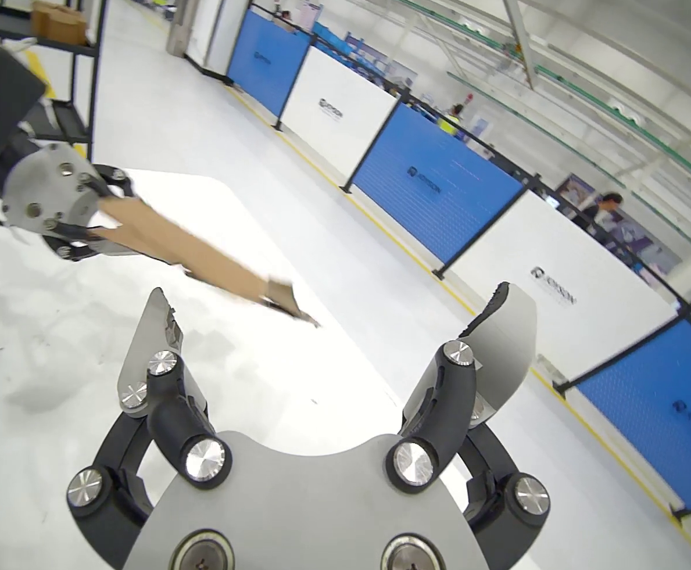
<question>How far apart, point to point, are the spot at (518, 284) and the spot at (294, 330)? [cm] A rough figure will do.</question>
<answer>Approximately 249cm</answer>
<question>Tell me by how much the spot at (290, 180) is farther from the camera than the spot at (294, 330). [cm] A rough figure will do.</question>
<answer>Approximately 205cm</answer>
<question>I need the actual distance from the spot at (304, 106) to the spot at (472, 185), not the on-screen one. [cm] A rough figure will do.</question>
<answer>Approximately 206cm</answer>
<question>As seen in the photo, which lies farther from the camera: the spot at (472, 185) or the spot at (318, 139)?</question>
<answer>The spot at (318, 139)</answer>
